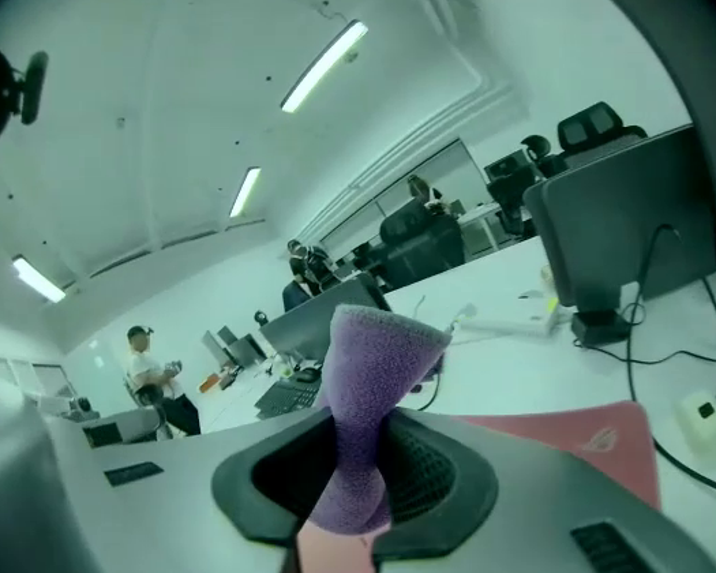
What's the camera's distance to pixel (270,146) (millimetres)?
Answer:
~2958 mm
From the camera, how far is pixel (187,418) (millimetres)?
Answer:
~993 mm
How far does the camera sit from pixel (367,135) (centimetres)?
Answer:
~291.7 cm
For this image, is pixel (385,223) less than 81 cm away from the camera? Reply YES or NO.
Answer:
NO
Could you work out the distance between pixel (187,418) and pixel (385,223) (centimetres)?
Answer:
~183.1 cm
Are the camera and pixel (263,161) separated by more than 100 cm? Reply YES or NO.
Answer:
YES
